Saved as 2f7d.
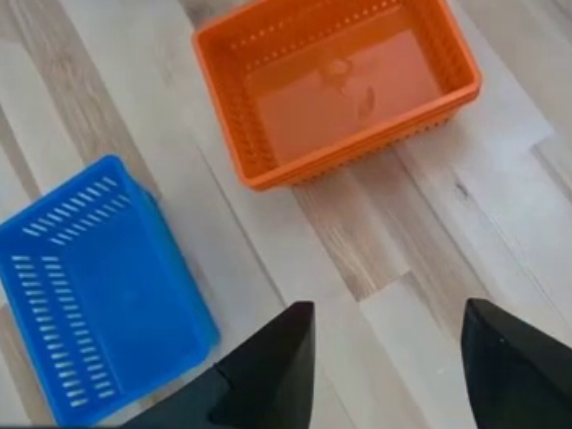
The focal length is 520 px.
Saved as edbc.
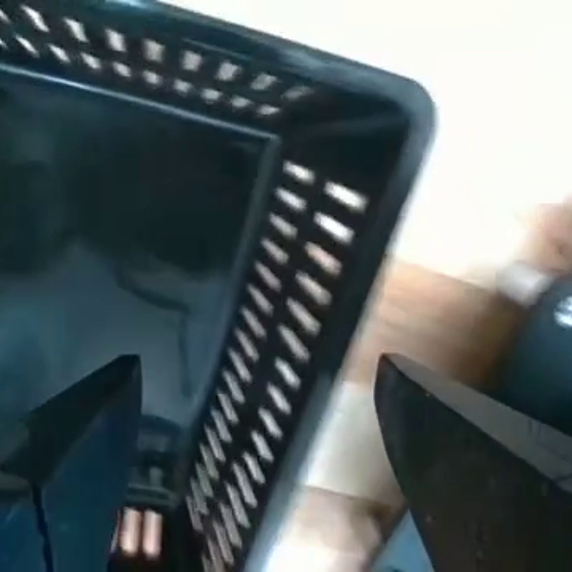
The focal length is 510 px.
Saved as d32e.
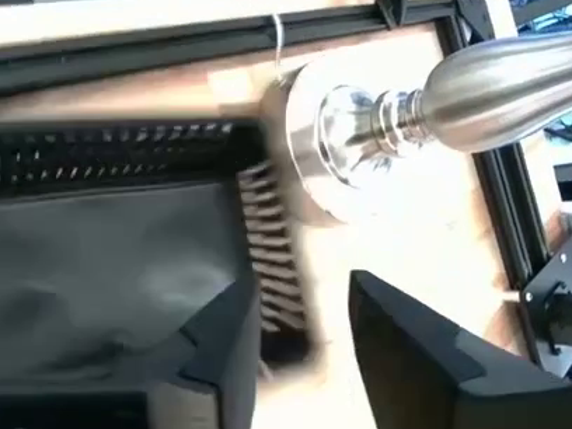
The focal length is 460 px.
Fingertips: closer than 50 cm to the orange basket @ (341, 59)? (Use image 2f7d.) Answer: Yes.
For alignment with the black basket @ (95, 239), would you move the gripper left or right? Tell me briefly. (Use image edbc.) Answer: Left, that's it.
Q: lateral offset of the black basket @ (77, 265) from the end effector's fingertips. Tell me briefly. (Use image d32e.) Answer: Close to 10.7 cm to the left.
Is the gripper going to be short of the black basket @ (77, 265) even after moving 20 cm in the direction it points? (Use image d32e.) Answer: No.
